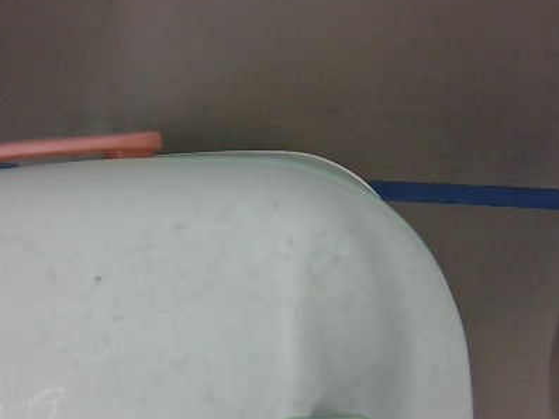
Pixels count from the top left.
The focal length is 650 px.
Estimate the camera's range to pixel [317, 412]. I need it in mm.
153
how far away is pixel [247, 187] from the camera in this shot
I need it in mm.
157
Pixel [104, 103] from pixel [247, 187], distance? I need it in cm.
20.3
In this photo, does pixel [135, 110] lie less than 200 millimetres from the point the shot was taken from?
No.
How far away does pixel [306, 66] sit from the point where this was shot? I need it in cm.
32.5
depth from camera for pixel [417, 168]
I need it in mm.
326
